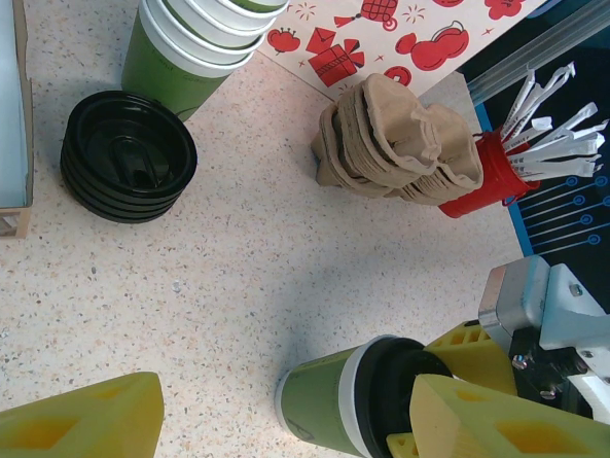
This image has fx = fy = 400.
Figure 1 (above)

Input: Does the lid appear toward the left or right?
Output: left
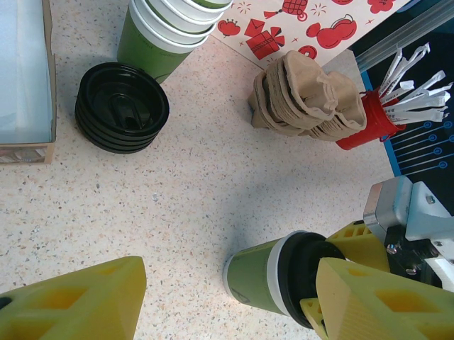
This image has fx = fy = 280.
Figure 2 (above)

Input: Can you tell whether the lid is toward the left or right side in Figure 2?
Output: left
